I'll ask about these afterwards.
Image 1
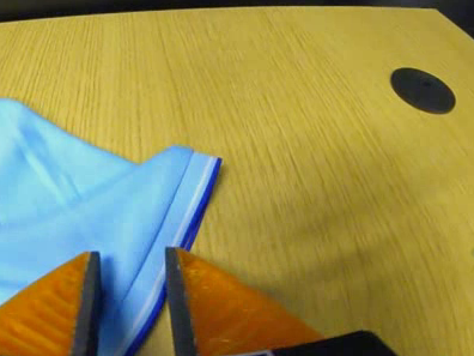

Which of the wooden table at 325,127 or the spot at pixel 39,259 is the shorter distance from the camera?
the spot at pixel 39,259
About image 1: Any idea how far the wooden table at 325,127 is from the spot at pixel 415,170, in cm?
around 6.8 centimetres
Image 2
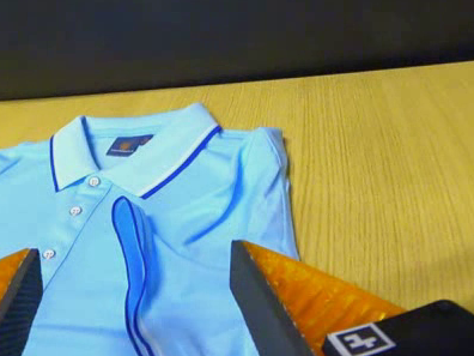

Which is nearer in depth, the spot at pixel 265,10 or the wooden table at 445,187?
the wooden table at 445,187
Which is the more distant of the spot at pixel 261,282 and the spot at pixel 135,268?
the spot at pixel 135,268
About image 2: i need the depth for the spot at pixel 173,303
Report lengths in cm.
around 20.4 centimetres
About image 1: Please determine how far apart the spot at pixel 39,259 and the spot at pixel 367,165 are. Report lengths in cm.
around 18.5 centimetres
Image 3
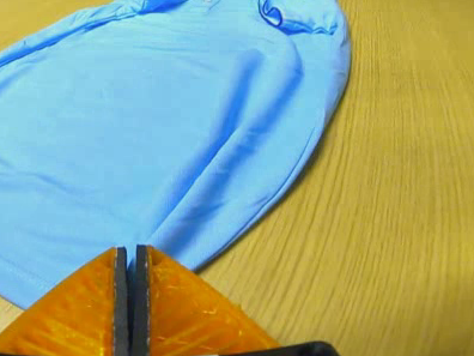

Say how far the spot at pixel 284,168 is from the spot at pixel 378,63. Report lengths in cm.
around 18.5 centimetres
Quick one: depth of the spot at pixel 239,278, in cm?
around 17.6 centimetres
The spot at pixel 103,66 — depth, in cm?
around 31.8 centimetres
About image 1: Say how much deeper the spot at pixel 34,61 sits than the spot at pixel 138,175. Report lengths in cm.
around 6.1 centimetres
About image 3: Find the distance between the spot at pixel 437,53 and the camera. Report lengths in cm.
around 34.7 centimetres
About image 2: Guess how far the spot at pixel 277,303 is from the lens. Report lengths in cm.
around 11.6 centimetres
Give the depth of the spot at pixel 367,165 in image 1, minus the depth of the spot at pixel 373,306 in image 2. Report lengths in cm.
11.3 centimetres
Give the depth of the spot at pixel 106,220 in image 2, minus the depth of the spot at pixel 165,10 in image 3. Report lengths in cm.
-15.1 centimetres
